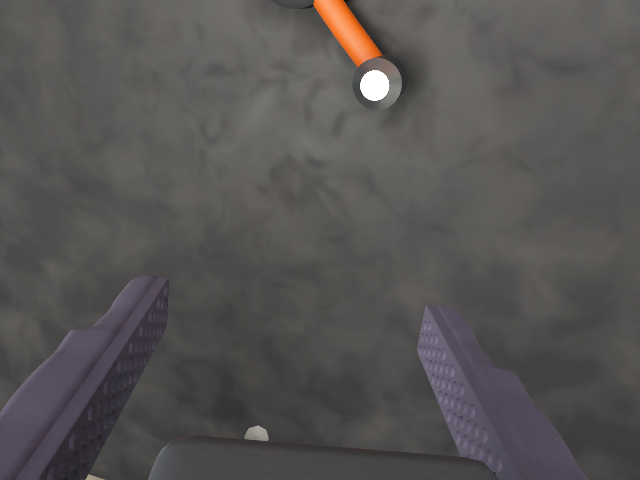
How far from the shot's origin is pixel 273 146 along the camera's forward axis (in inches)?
14.35

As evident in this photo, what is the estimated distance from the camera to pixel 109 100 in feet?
1.274

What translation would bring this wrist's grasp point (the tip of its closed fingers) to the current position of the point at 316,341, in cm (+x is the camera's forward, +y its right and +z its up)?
(25.1, 0.5, -5.7)

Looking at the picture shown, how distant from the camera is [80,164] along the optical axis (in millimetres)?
419

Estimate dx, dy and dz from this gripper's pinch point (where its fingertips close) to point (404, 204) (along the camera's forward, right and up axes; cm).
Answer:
(18.6, 6.4, 4.8)

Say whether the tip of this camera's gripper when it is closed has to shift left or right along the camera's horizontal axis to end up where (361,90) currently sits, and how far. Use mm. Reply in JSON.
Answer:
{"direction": "right", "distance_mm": 30}

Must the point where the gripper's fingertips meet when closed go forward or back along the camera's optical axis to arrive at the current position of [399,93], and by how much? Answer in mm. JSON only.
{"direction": "forward", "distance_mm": 125}

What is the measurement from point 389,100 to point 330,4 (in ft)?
0.217

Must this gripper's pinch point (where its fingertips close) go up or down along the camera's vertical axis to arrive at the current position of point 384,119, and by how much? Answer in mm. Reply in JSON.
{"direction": "up", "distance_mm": 101}

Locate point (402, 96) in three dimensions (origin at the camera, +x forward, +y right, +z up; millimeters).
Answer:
(326, 51, 89)

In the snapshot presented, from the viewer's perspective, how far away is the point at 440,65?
1.028 feet

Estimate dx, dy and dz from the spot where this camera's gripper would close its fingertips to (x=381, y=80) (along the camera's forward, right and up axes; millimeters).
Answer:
(120, 41, 111)

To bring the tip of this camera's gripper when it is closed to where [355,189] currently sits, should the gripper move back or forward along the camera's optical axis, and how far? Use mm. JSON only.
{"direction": "forward", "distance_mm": 192}

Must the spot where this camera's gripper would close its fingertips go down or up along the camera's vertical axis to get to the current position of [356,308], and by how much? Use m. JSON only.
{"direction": "down", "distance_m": 0.028}

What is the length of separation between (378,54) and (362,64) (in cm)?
2.0

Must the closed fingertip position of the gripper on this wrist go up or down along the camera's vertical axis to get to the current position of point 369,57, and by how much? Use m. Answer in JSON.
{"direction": "up", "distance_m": 0.129}

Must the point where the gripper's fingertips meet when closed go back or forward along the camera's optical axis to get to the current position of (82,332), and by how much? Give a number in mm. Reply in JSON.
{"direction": "back", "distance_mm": 44}

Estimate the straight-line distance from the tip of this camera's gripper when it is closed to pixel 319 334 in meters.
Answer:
0.253

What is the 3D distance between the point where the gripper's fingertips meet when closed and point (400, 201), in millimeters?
202
